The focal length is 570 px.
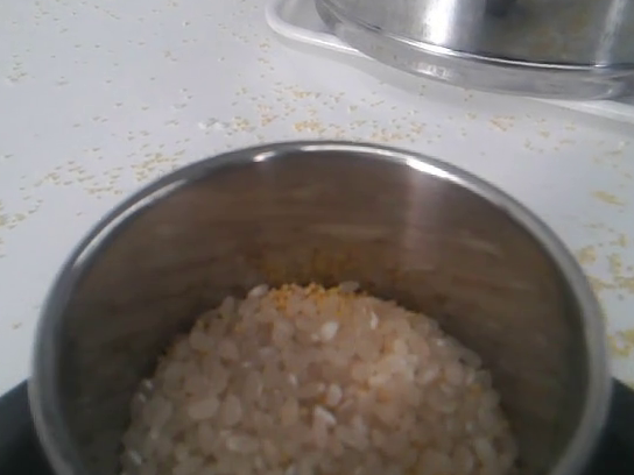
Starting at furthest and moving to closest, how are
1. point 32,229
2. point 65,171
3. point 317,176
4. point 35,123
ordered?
point 35,123 → point 65,171 → point 32,229 → point 317,176

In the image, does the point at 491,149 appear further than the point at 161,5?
No

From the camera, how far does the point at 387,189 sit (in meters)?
0.108

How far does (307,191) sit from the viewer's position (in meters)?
0.111

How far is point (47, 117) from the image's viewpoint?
0.761 ft

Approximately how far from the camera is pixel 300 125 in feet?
0.749

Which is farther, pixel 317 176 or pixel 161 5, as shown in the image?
pixel 161 5

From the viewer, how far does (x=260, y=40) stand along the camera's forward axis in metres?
0.278

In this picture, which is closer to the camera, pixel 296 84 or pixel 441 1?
pixel 441 1

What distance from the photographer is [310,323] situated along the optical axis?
0.110 metres

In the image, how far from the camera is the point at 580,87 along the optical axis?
0.213m

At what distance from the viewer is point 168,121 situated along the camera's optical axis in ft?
0.755

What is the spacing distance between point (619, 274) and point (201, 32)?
0.217 m

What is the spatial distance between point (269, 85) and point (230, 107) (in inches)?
0.91

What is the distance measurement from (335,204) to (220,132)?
0.125 meters

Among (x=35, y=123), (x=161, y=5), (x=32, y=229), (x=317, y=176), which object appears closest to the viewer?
(x=317, y=176)

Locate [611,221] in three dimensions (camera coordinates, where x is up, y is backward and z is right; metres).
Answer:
(0.005, -0.191, 0.096)

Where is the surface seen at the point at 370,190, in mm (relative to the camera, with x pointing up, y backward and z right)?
(9, -109, 10)

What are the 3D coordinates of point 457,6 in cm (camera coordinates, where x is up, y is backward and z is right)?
(8.1, -19.9, 4.9)

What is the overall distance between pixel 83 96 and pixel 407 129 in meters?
0.138

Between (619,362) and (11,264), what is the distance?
175 mm

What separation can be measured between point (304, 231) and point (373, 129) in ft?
0.394

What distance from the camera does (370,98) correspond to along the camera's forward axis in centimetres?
24.2
